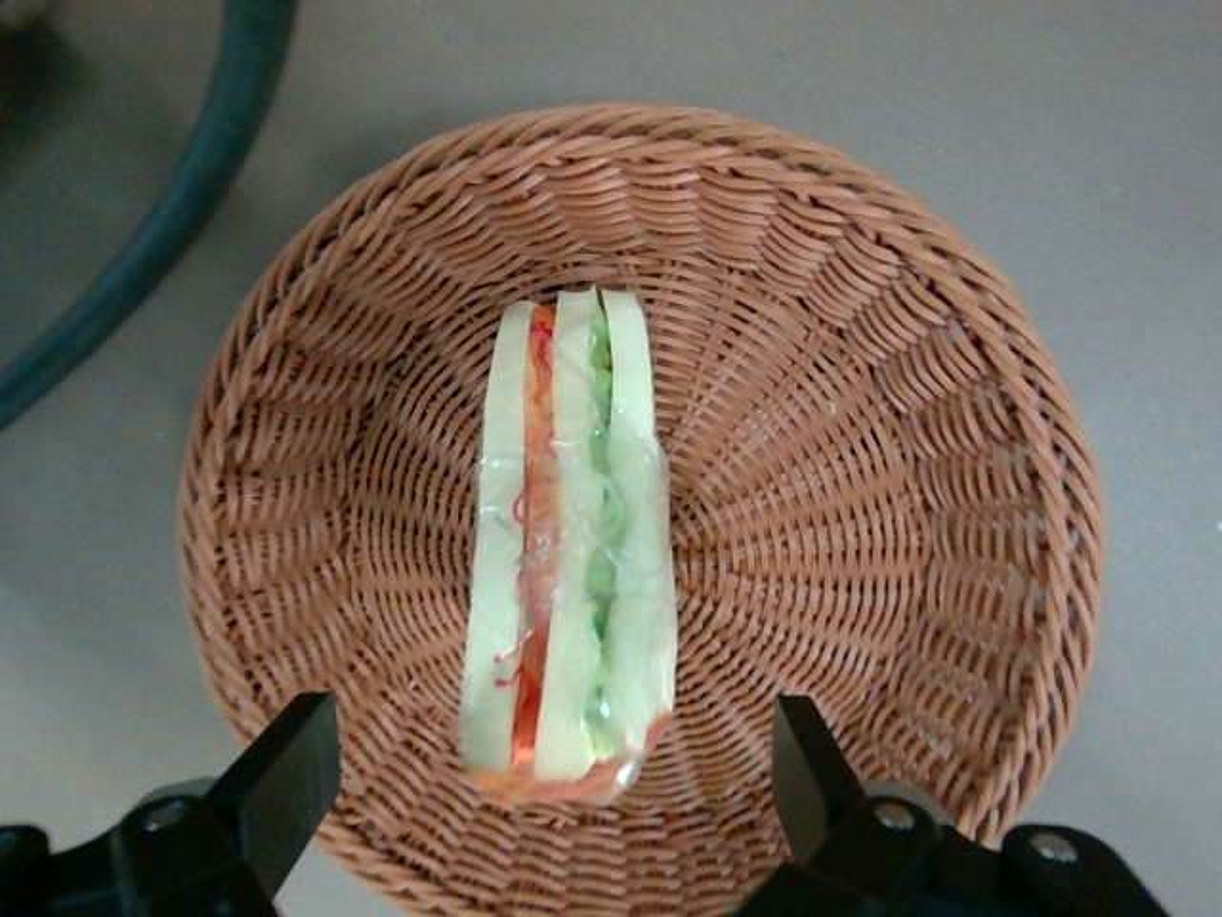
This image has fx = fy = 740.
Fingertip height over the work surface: 12.8 cm.
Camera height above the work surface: 27.4 cm.
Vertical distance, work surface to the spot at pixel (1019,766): 6.2 cm.
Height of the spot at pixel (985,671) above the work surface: 4.3 cm.
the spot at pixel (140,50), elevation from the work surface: 0.0 cm.
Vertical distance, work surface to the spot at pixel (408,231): 4.6 cm.
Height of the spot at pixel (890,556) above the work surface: 1.8 cm.
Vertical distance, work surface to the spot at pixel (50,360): 0.0 cm.
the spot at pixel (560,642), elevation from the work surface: 11.7 cm.
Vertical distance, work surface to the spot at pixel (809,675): 1.8 cm.
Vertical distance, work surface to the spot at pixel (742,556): 1.8 cm.
